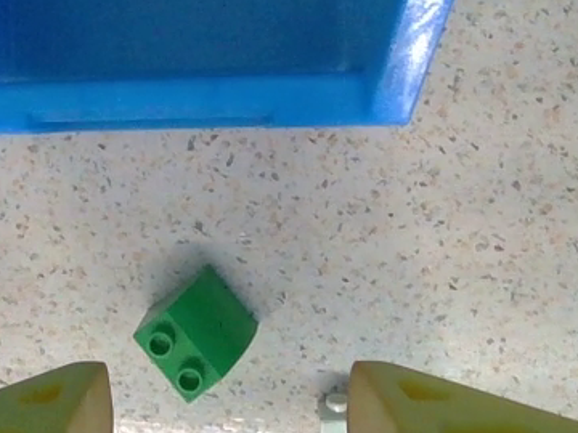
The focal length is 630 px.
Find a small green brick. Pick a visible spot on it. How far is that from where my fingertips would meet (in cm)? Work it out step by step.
Where the fingertips would meet: at (228, 393), depth ≈ 9.3 cm
Small green brick: at (201, 329), depth ≈ 22.2 cm
Forward = object depth - fingertip depth = 22.2 - 9.3 = 12.9 cm
Right of the fingertips ≈ -0.8 cm
Down from the fingertips ≈ 2.5 cm
Total distance = √(forward² + right² + down²) = √(12.9² + (-0.8)² + 2.5²) = 13.2 cm
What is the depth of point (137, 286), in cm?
24.8
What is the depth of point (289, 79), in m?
0.183
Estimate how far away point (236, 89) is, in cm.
18.5
